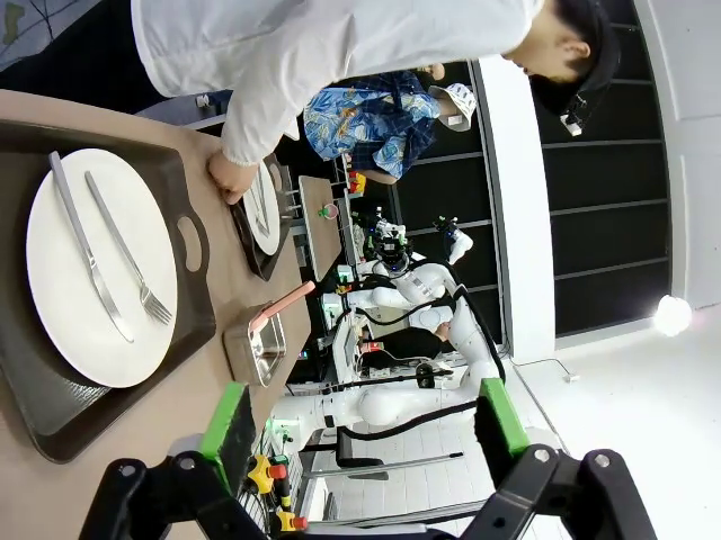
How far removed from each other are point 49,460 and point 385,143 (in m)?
1.903

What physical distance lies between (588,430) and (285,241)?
357.2 centimetres

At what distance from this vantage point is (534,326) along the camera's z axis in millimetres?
4840

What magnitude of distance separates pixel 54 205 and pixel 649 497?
3.669 m

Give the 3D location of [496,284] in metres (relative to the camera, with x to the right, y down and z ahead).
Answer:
(1.756, 0.099, 5.055)

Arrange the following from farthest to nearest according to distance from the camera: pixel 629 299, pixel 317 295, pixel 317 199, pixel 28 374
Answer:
pixel 629 299 > pixel 317 199 > pixel 317 295 > pixel 28 374

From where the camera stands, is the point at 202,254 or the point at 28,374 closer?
the point at 28,374

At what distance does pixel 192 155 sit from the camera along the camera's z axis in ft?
2.124

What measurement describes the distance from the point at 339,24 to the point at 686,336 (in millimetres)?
5949

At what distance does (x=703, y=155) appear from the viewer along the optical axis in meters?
3.606

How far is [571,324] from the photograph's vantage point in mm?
5052

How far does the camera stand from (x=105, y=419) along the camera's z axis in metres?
0.325

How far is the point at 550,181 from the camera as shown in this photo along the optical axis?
15.014ft

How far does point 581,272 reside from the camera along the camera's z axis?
15.942 feet

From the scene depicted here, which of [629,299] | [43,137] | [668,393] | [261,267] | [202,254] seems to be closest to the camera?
[43,137]

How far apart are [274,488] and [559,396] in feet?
12.732

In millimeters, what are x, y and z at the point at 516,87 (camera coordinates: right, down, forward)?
(1826, -2196, 4168)

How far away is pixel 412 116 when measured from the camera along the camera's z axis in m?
1.838

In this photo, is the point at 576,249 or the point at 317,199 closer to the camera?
the point at 317,199

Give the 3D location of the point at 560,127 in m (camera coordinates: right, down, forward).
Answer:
(2.476, -1.830, 4.397)

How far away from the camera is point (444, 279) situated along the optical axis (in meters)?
1.344

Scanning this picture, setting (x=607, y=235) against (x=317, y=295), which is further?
(x=607, y=235)

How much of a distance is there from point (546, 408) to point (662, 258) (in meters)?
3.065
